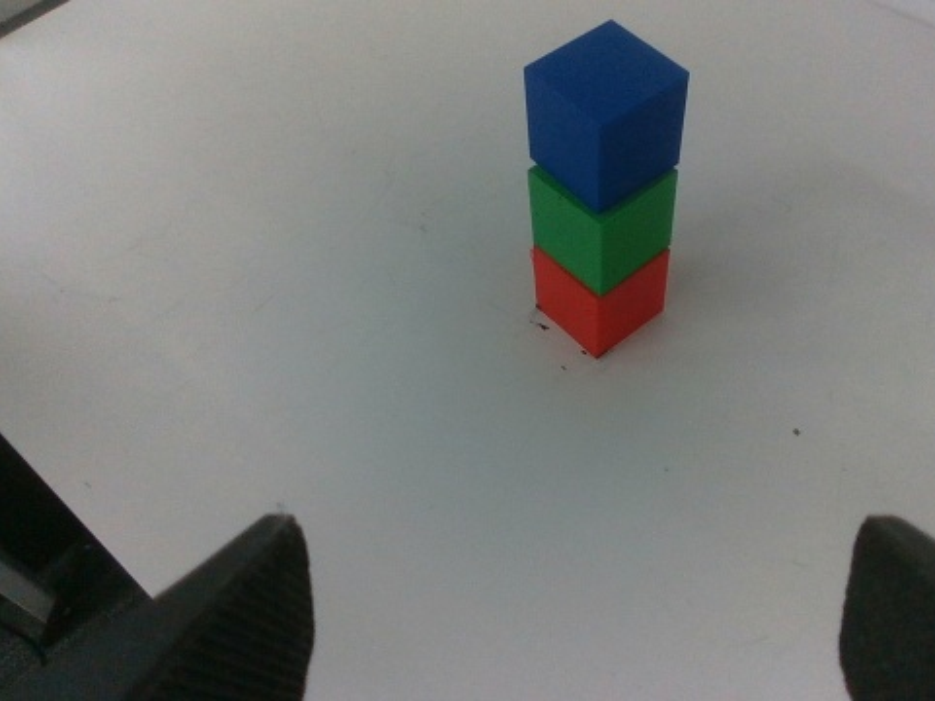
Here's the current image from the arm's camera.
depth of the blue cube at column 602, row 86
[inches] about 14.0 inches
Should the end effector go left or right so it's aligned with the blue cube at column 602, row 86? right
